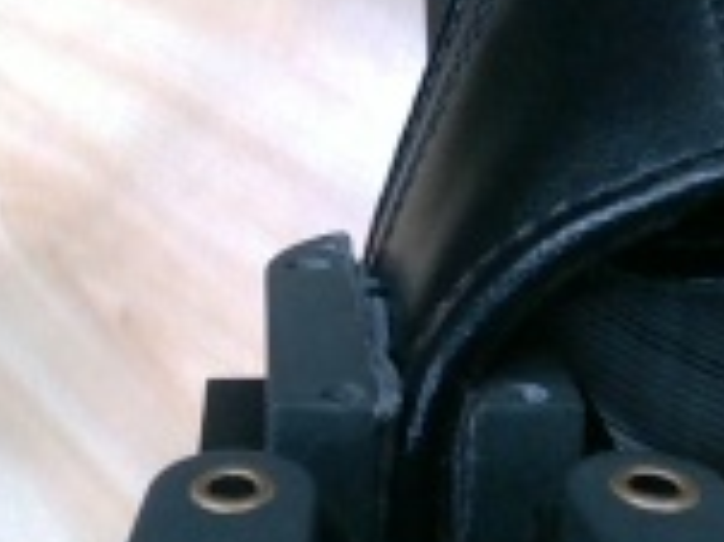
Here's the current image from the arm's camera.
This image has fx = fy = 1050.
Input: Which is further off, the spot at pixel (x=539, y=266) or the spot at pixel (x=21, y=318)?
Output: spot at pixel (x=21, y=318)
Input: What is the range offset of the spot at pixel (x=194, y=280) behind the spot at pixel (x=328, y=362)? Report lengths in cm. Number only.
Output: 29.0
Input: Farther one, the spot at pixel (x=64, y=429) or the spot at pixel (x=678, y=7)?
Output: spot at pixel (x=64, y=429)
